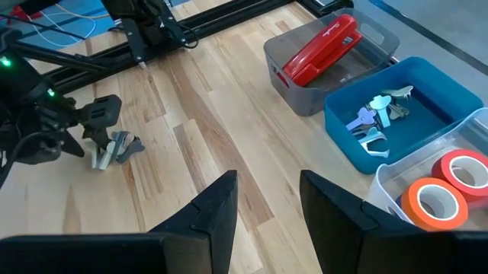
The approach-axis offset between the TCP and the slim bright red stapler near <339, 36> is 36 cm.
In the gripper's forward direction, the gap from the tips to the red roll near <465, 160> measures 19 cm.
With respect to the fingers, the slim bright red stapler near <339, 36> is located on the right.
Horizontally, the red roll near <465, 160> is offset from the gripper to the right.
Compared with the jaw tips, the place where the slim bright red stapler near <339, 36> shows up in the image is higher.
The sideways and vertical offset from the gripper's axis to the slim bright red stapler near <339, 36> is 15 cm right and 7 cm up.
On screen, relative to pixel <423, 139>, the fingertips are lower.
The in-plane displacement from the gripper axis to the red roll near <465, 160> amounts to 27 cm right and 8 cm down.
